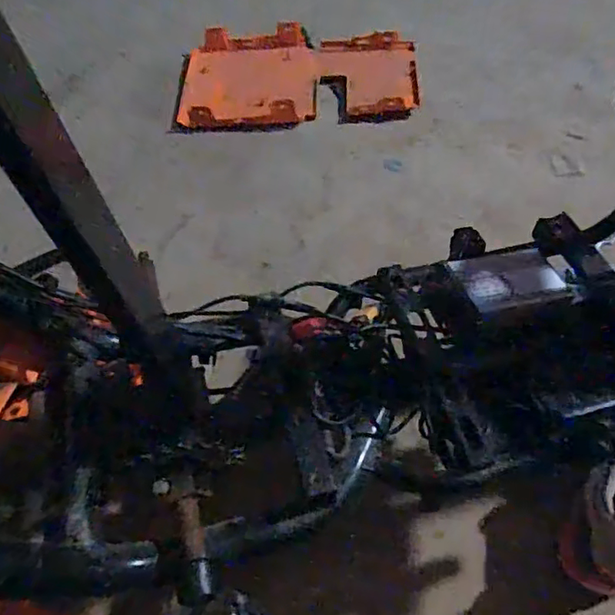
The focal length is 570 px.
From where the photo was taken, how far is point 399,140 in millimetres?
987

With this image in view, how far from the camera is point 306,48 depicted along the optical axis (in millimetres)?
1056

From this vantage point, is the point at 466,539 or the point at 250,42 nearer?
the point at 466,539

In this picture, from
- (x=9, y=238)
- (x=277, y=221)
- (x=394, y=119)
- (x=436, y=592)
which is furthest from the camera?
(x=394, y=119)

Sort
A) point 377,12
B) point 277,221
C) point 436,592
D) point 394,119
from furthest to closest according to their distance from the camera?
point 377,12
point 394,119
point 277,221
point 436,592

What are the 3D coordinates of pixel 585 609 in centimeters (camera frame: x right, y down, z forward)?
(27.4, 29.8, 56.4)

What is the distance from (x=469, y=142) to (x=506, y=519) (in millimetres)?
638

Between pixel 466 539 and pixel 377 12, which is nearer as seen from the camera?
pixel 466 539

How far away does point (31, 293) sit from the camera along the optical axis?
470mm

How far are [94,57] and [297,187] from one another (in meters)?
0.527

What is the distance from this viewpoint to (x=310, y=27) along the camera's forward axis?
3.896ft

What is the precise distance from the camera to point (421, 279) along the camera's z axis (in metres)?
0.522

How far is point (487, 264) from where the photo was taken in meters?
0.532

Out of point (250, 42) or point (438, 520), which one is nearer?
point (438, 520)

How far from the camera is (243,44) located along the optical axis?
3.474ft

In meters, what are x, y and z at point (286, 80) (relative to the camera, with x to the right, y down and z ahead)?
(-0.037, -0.401, 1.009)

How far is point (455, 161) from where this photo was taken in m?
0.948

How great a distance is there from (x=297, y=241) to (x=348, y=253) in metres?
0.082

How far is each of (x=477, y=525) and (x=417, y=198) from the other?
1.579 ft

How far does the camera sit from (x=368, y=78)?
1.000 m

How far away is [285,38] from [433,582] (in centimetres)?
94.3

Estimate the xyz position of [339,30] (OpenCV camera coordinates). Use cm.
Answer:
(6.5, -56.5, 116.4)

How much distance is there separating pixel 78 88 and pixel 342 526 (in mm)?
876
